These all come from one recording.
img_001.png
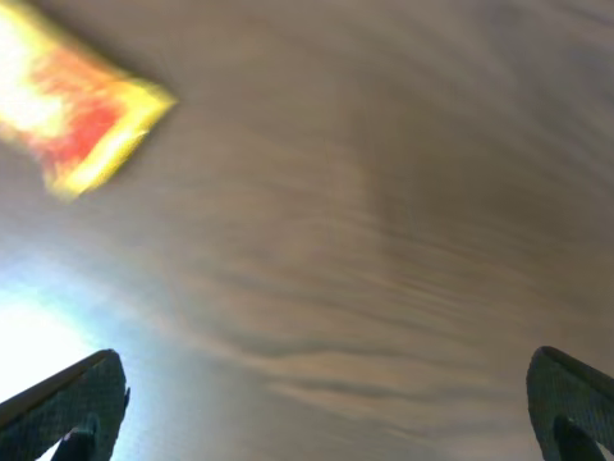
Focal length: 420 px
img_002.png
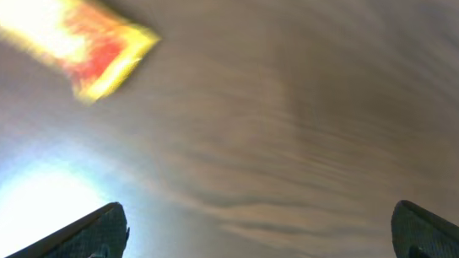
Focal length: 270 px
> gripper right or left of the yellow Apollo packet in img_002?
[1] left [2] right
2
